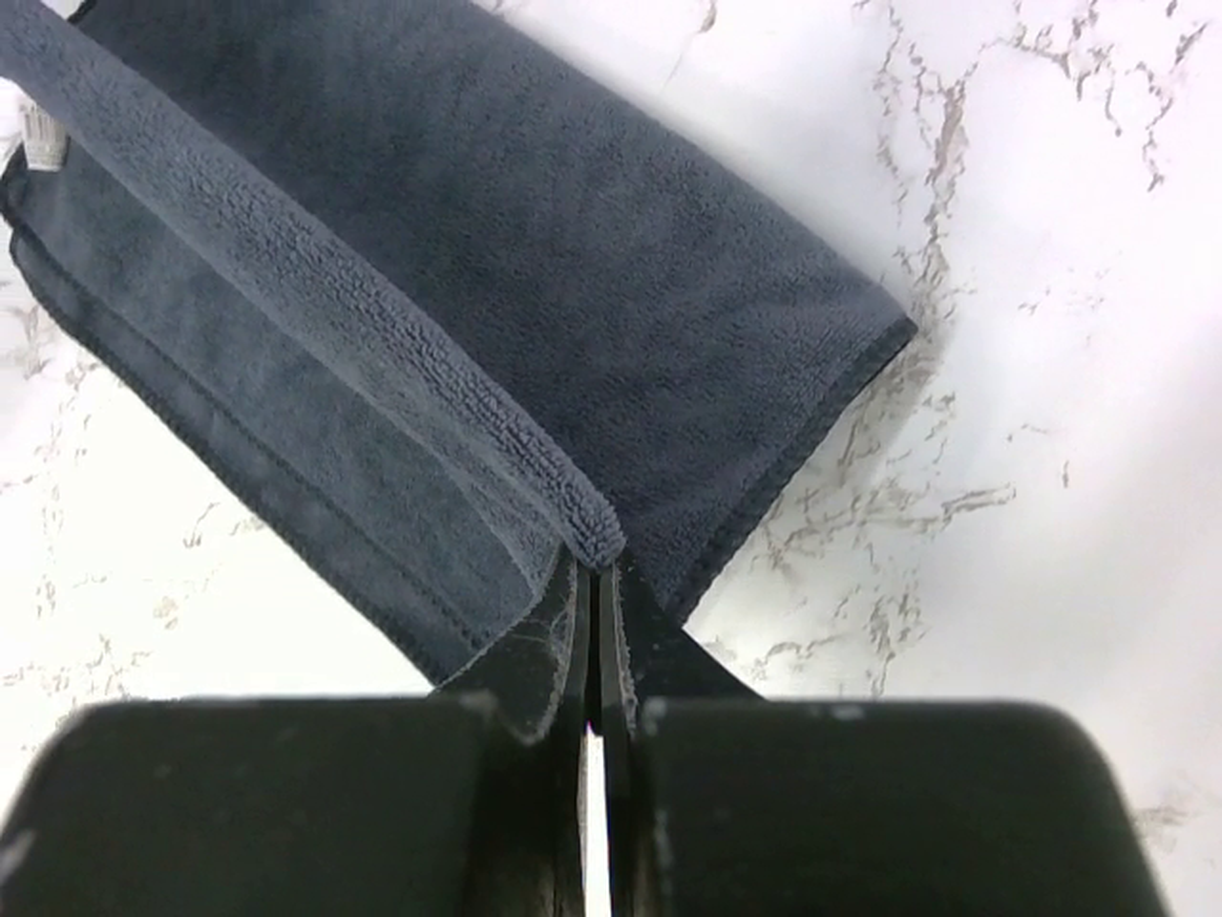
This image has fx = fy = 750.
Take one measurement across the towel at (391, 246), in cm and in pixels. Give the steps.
Real size ≈ 18.1 cm
Edge pixels: (214, 469), (548, 52)
Size in the image = sqrt((548 - 214)^2 + (469 - 52)^2) = 534 px
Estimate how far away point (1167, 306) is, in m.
0.19
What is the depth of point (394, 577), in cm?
24.1
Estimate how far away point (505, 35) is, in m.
0.23
